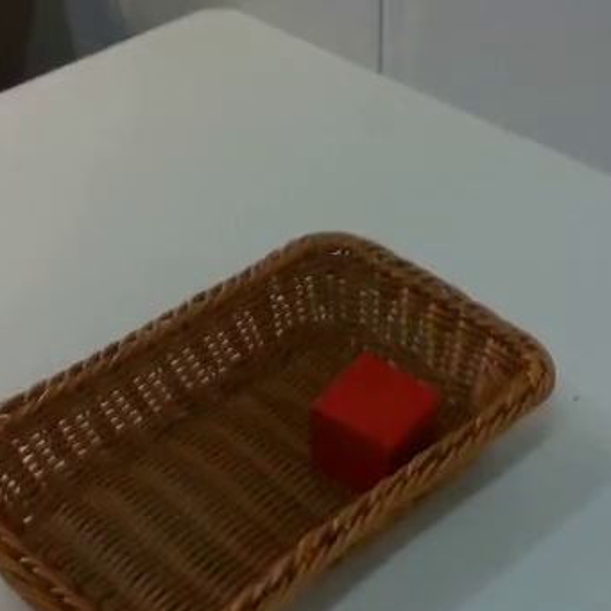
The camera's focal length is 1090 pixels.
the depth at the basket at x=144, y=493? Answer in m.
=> About 0.593 meters
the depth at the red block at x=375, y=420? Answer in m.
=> About 0.556 meters
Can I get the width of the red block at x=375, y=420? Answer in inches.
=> About 2.7 inches
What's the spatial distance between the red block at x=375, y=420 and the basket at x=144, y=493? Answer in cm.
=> About 13.5 centimeters
